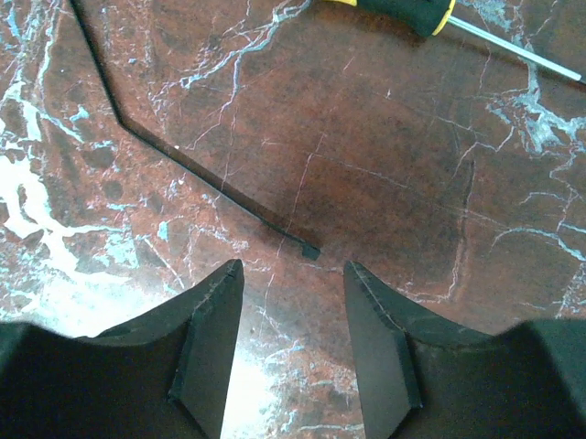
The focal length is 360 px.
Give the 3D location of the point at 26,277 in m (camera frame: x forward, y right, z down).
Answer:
(0.177, -0.134, 0.028)

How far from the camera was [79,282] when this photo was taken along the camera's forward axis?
17.6 cm

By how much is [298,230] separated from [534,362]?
0.440ft

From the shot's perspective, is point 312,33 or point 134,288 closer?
point 312,33

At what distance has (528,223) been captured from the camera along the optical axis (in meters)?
0.161

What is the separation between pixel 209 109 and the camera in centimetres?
15.7

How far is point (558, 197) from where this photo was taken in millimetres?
159

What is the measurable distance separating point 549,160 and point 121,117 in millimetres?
190

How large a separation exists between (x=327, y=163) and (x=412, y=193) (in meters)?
0.041

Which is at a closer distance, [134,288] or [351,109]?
[351,109]

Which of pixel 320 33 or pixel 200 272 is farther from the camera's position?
pixel 200 272

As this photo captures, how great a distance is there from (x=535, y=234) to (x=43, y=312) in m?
0.241

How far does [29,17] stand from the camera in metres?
0.153

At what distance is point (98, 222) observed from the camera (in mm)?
170

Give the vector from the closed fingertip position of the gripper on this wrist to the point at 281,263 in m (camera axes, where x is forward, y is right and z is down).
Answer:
(0.021, -0.001, 0.002)

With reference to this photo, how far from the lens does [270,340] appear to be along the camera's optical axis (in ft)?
0.583

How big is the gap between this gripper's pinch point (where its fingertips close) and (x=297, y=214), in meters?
0.028

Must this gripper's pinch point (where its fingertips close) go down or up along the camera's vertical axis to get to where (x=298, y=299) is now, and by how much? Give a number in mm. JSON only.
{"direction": "down", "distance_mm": 19}

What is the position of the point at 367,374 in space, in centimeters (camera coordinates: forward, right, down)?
(9.9, 2.0, 4.2)

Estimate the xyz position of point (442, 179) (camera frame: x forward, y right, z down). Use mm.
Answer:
(159, 65, -19)

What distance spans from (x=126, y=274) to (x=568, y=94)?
8.43 inches

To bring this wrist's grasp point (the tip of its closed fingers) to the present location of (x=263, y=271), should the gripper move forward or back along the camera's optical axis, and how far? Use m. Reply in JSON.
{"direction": "forward", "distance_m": 0.022}

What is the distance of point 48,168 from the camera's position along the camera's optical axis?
0.543 ft

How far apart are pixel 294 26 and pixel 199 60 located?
0.141ft

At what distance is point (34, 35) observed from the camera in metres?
0.154
